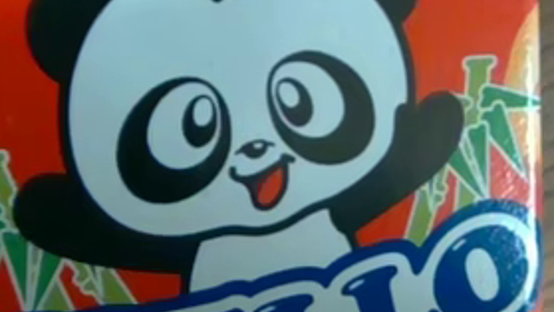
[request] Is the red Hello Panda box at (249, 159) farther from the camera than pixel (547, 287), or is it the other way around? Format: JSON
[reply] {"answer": "pixel (547, 287)"}
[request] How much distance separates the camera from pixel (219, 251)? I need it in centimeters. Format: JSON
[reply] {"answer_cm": 6.4}
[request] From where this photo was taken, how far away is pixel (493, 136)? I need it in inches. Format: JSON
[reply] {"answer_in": 2.7}
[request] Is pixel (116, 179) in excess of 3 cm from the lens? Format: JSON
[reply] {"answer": true}
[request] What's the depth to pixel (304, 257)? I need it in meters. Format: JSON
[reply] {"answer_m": 0.066}
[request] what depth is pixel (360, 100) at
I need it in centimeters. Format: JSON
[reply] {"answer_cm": 6.5}
